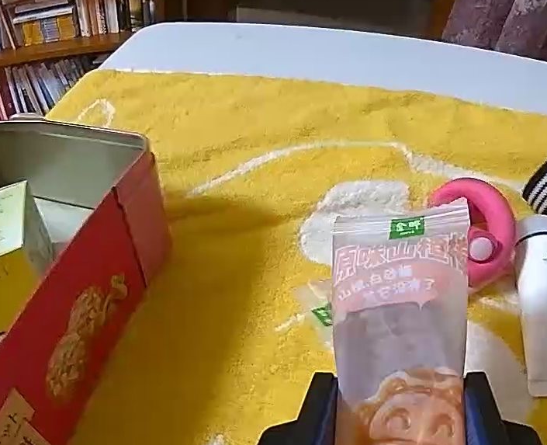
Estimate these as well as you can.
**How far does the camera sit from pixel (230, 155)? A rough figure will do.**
31 cm.

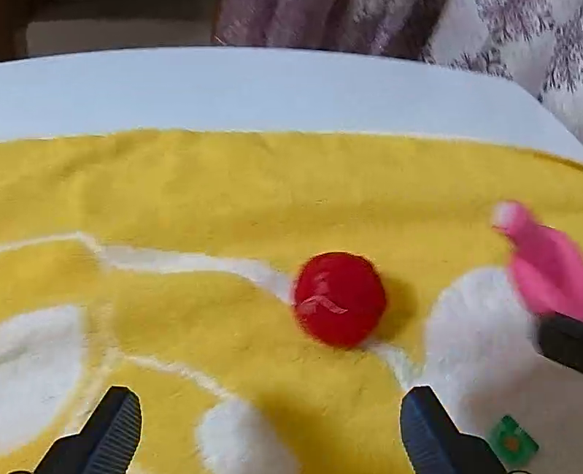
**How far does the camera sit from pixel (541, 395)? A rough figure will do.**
19 cm.

